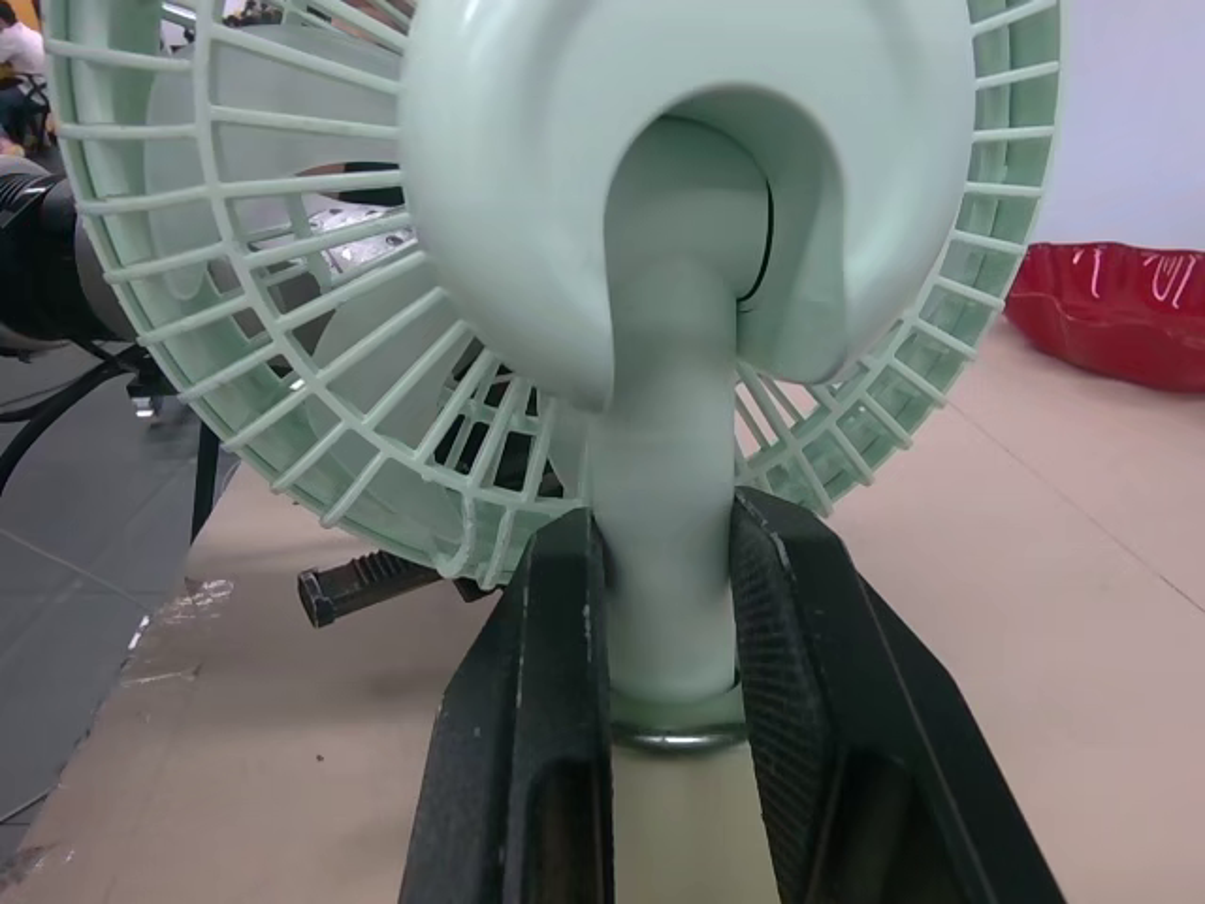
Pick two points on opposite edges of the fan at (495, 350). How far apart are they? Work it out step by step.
True size ≈ 12.1 cm
Edge pixels: (151, 350), (974, 350)
Size in pixels = 974 - 151 = 823 px
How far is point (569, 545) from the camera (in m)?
0.08
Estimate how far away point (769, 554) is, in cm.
7.4
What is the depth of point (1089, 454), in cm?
36.9
